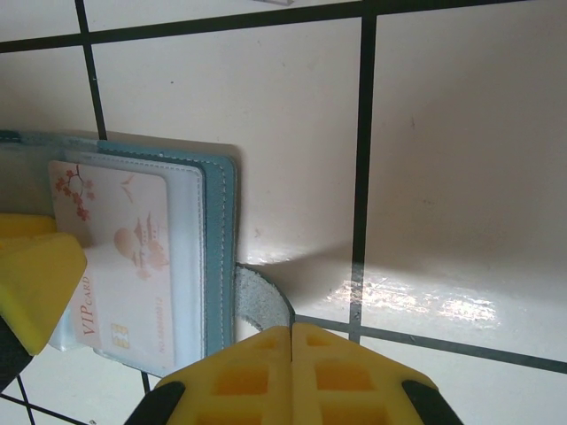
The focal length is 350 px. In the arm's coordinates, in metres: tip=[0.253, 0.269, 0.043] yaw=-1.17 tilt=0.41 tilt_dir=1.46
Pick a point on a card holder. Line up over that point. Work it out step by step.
Card holder: pixel (217, 247)
Going straight down, the gripper lands at: (322, 291)
Error right in the picture ≈ -0.037 m
Error up in the picture ≈ 0.015 m
Picture right, in the arm's axes = (cos(yaw), sin(yaw)) = (cos(-1.17), sin(-1.17)) = (0.390, -0.921)
Picture up, in the arm's axes = (-sin(yaw), cos(yaw)) = (0.921, 0.390)
Move = error right × picture right + error up × picture up = -0.037 × (0.390, -0.921) + 0.015 × (0.921, 0.390) = (-0.001, 0.040) m
New position = tip + move = (0.253, 0.269) + (-0.001, 0.040) = (0.252, 0.309) m
Length of the move = √((-0.001)² + 0.040²) = 0.040 m
Lined up before moving (within 0.02 m)? 0.040 ≥ 0.02, so no
